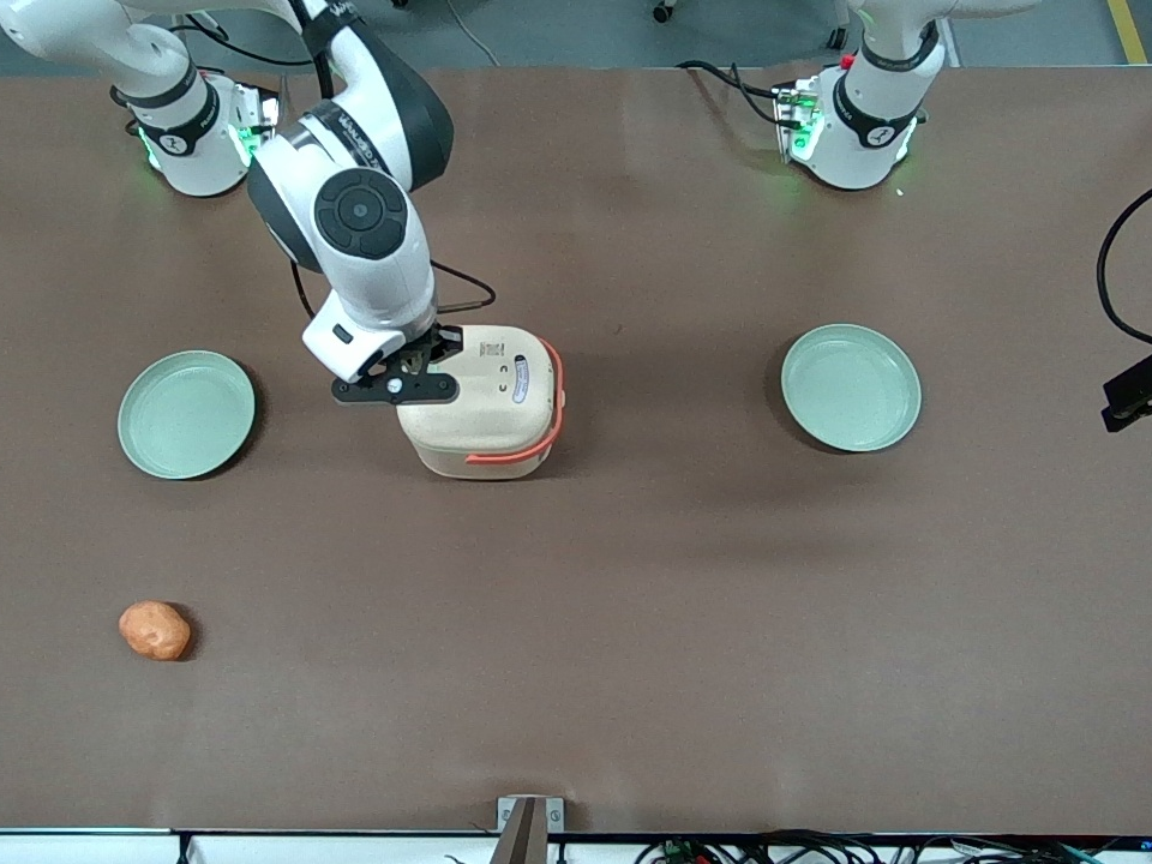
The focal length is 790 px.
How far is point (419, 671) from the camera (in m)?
1.029
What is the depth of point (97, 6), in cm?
95.4
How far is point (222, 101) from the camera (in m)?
1.231
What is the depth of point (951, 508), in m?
1.090
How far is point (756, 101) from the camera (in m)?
1.328
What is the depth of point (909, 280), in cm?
121.4
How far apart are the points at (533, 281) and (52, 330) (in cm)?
74.3
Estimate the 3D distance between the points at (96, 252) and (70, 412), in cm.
27.1
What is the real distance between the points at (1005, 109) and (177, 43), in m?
1.317
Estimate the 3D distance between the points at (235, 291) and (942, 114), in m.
1.201
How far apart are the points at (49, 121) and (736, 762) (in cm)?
148.6
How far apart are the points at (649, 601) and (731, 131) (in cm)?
80.2
